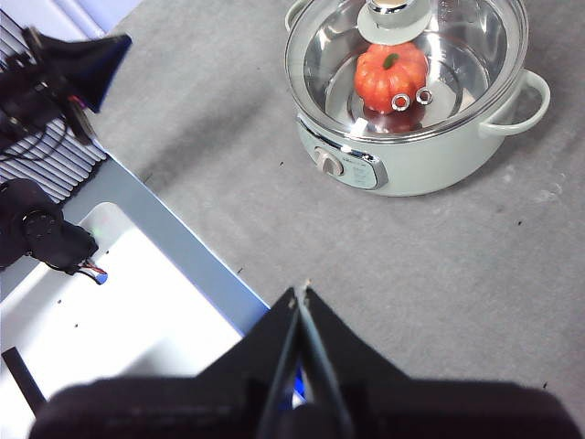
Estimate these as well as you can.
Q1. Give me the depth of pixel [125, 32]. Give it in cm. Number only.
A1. 77

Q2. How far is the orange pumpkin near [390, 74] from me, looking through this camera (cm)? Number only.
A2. 45

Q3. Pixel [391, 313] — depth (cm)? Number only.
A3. 45

